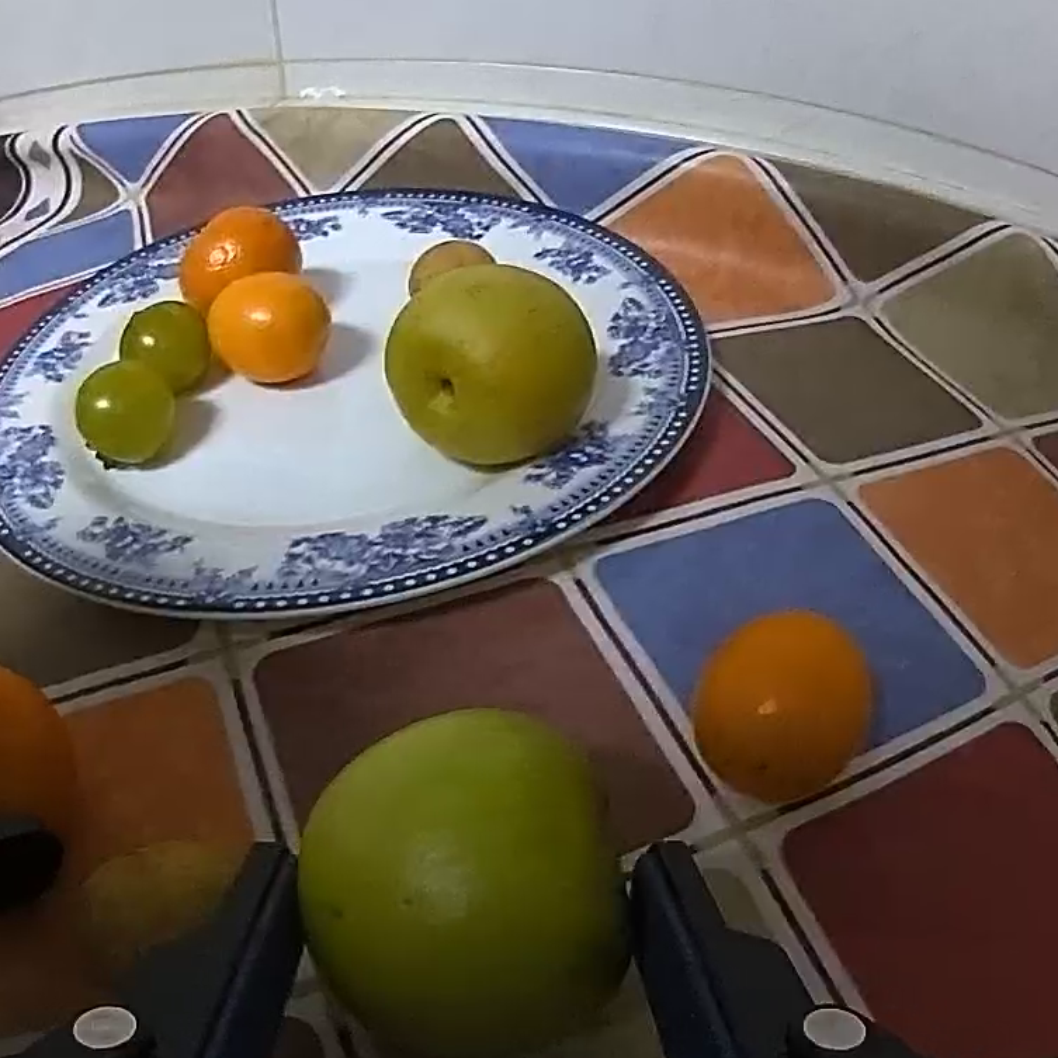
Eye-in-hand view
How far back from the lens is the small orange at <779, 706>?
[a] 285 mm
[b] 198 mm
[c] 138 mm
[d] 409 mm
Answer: c
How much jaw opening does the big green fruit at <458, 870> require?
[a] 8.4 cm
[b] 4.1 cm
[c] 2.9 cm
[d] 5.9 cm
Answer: b
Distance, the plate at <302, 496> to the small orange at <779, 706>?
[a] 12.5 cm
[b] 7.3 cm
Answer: a
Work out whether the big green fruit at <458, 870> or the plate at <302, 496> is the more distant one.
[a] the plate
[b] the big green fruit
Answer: a
